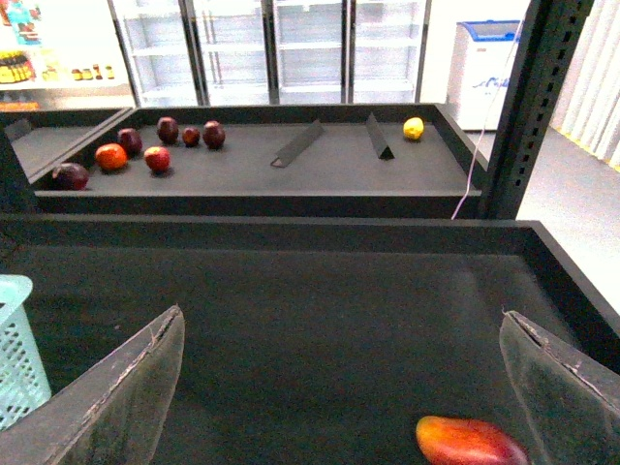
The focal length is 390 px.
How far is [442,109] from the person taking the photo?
145.0cm

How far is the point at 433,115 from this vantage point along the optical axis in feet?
4.93

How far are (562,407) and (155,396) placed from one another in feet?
0.28

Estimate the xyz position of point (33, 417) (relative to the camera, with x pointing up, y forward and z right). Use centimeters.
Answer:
(-2.9, 6.1, -4.4)

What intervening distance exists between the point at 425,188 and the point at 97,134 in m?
1.09

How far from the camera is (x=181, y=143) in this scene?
1387 millimetres

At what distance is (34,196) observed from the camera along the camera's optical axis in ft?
2.97

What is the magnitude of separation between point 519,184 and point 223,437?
27.74 inches

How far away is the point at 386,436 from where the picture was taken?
1.551ft

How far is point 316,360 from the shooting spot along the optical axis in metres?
0.58

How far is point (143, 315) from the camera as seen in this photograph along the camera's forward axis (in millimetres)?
663

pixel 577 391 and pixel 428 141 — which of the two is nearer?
pixel 577 391

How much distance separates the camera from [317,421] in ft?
1.62

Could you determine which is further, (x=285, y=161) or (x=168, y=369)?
(x=285, y=161)

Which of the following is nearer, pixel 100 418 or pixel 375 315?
pixel 100 418

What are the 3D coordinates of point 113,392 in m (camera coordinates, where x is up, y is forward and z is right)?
(-0.028, 0.069, -0.035)

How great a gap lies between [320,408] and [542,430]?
0.46m

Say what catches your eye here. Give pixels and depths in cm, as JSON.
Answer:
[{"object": "yellow fruit", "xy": [414, 129], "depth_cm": 133.2}]
